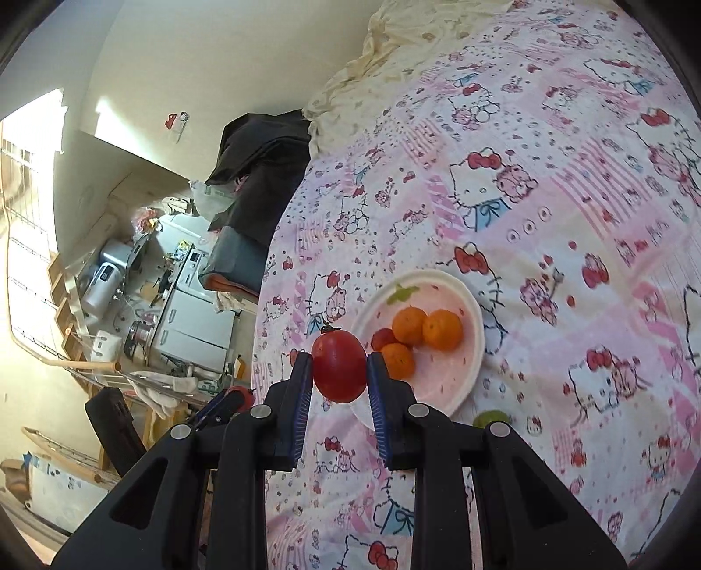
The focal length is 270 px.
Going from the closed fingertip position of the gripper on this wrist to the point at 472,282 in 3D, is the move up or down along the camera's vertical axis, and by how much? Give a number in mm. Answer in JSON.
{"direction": "up", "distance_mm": 46}

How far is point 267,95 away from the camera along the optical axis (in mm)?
1211

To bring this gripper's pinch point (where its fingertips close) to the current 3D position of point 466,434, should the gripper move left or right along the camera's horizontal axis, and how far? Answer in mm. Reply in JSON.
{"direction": "right", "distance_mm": 38}

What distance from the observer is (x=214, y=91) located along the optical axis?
1133 mm

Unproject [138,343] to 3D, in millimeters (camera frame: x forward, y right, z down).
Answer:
(2122, -2008, 513)

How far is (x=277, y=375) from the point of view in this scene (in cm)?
48.5

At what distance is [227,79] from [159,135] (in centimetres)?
60.2

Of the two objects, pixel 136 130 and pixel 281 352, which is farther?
pixel 136 130

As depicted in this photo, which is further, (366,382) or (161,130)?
(161,130)

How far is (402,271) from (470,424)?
0.708 ft

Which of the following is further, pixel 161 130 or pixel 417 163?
pixel 161 130

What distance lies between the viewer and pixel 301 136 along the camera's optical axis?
1104mm

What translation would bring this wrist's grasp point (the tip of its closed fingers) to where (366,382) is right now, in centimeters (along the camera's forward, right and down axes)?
(0.1, 1.2, 0.9)

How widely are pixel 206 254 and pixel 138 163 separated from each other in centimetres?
152.6

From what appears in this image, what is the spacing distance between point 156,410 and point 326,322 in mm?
1502

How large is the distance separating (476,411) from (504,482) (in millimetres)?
203

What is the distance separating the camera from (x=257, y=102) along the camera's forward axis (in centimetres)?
123.5

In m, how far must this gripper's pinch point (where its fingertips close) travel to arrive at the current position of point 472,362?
0.165

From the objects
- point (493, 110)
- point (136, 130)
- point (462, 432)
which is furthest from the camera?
point (136, 130)

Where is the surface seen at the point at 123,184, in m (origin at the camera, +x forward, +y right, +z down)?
(2.300, -2.624, -1.296)

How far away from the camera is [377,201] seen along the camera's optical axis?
1.594ft

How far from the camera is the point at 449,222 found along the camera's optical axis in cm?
30.6

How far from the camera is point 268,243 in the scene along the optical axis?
0.726m

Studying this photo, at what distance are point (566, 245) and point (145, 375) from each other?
5.880ft

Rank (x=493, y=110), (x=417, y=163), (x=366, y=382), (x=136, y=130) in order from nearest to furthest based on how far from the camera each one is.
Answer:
(x=366, y=382) < (x=493, y=110) < (x=417, y=163) < (x=136, y=130)

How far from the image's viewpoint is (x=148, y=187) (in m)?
2.496

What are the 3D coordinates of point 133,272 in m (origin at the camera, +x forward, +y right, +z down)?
(2.538, -2.455, -0.229)
